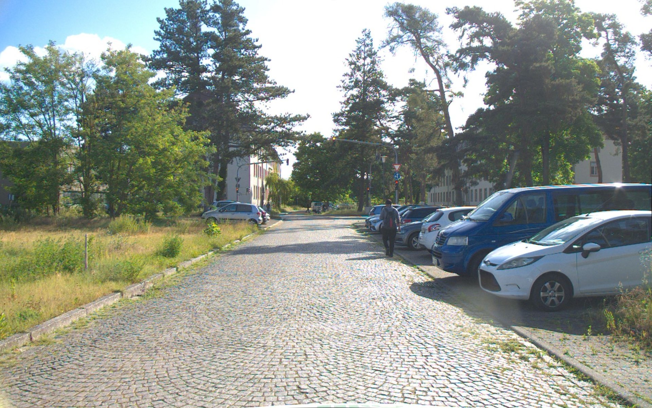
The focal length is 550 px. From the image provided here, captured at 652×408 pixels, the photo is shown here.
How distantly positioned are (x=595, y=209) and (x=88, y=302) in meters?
8.47

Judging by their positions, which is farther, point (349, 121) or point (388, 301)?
point (349, 121)

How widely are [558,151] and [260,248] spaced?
32890mm

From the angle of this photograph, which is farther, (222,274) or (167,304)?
(222,274)

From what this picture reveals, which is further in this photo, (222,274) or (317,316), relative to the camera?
(222,274)

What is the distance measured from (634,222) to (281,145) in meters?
44.2

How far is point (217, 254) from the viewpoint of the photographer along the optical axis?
58.4 feet

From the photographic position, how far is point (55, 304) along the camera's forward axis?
8.18 m

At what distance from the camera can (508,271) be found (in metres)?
8.78

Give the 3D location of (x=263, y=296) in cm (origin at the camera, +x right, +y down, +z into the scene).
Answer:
(-114, 153, 920)

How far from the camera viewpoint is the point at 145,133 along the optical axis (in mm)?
30079

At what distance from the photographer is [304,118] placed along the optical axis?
54.4 metres

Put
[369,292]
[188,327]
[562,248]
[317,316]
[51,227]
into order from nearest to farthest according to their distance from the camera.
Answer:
[188,327]
[317,316]
[562,248]
[369,292]
[51,227]

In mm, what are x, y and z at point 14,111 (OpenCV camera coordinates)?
(-16893, -4550, 29183)

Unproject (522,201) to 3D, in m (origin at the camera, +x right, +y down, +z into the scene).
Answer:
(4.41, 0.03, 12.64)

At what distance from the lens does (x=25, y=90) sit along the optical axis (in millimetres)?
32276

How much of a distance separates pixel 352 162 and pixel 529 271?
230ft

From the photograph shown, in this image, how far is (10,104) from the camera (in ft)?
96.1

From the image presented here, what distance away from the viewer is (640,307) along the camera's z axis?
6960mm

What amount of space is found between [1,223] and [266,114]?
3353 centimetres

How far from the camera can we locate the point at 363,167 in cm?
7541

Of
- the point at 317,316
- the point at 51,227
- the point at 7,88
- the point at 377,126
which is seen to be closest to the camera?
the point at 317,316

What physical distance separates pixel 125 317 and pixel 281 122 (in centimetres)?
4779
